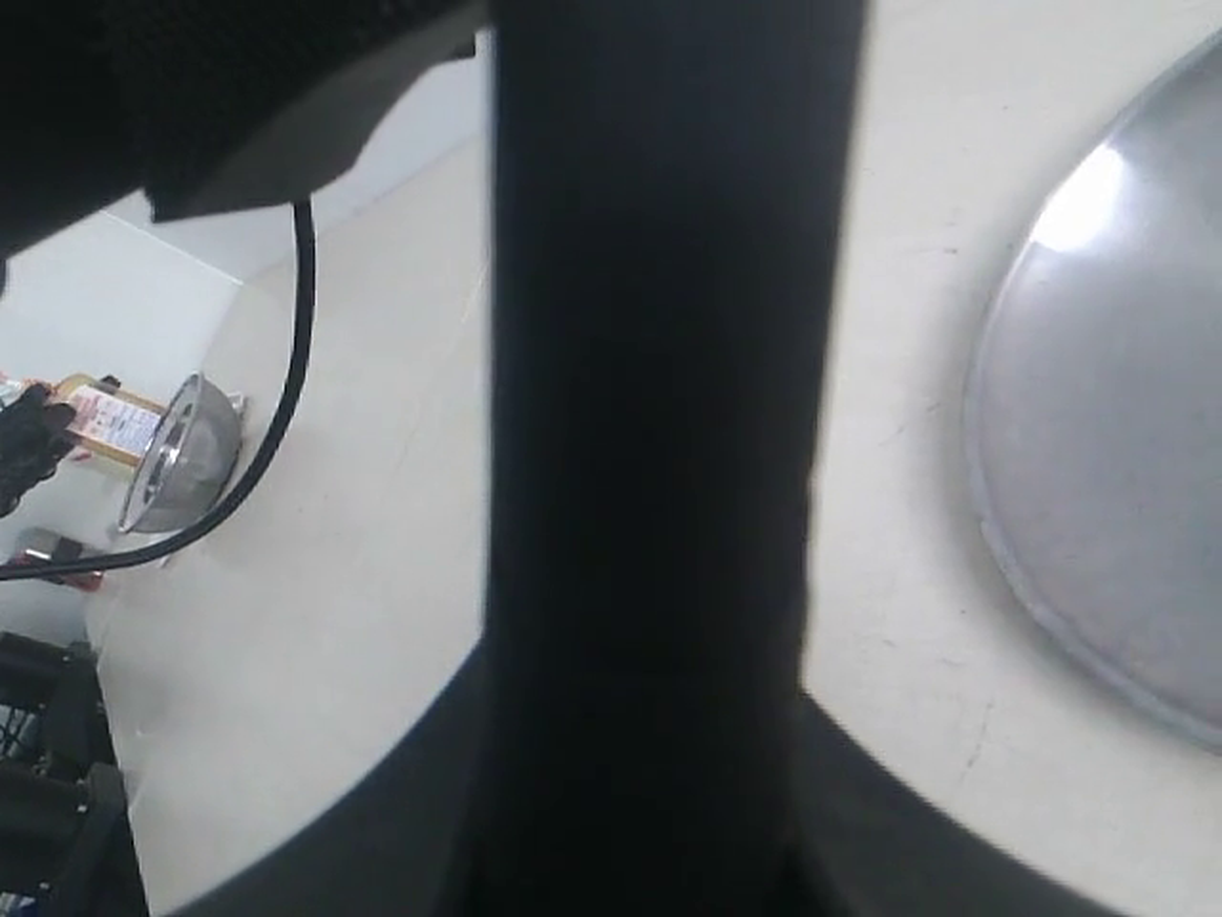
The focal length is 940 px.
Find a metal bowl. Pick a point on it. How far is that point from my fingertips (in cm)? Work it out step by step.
Where the fingertips would meet: pixel (620, 688), depth ~ 12.0 cm
Metal bowl: pixel (188, 463), depth ~ 100.3 cm
Ahead = object depth - fingertip depth = 100.3 - 12.0 = 88.3 cm
Right of the fingertips ~ -44.6 cm
Down from the fingertips ~ 0.8 cm
Straight-line distance = sqrt(ahead**2 + right**2 + down**2) = sqrt(88.3**2 + (-44.6)**2 + 0.8**2) = 98.9 cm
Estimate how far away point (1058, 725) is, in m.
0.224
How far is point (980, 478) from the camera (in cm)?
26.7
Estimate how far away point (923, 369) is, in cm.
30.9
